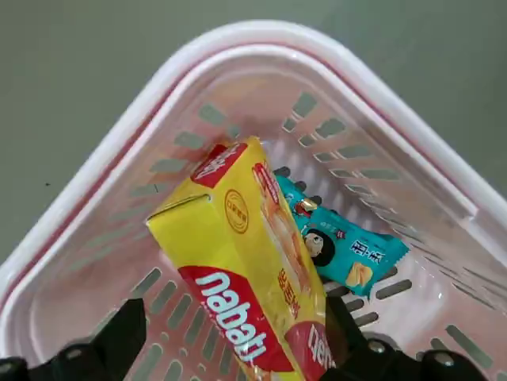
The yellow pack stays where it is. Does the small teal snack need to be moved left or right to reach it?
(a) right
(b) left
b
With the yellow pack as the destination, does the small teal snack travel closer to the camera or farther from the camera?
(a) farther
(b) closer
b
